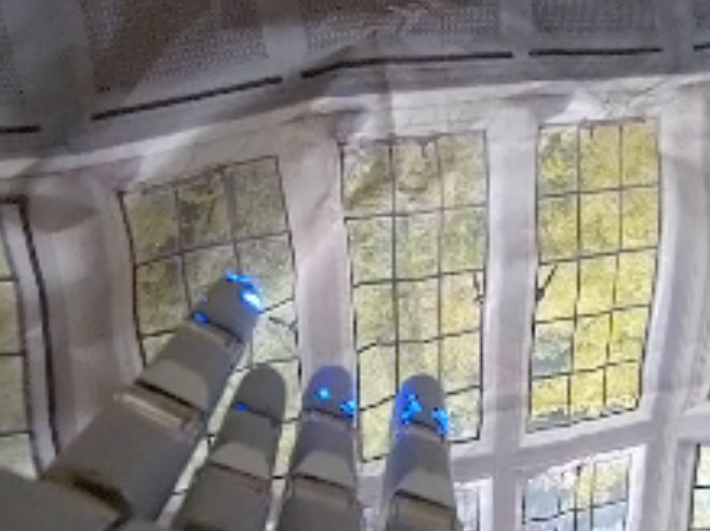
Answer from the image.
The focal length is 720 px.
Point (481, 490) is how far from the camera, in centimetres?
Approx. 91.0 centimetres

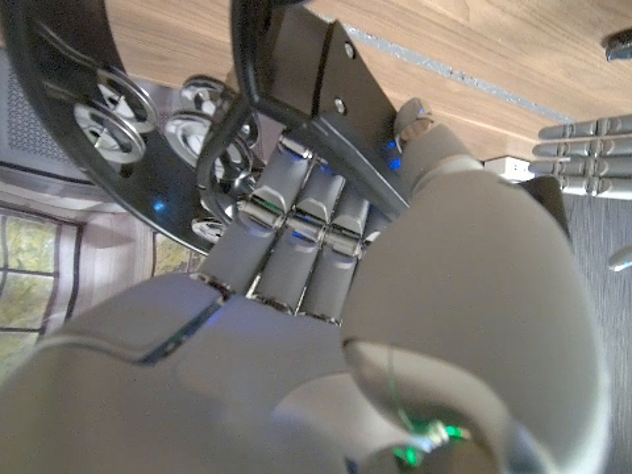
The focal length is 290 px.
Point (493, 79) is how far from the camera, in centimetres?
Approx. 42.2 centimetres

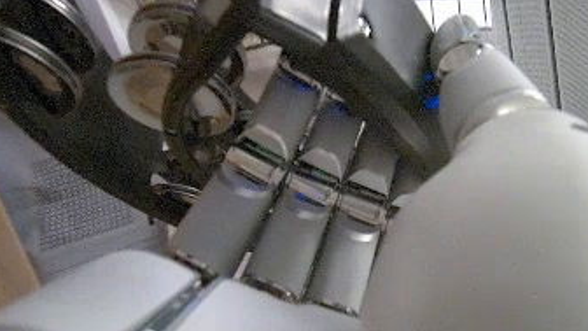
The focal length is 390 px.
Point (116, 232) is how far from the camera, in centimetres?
Approx. 58.4 centimetres

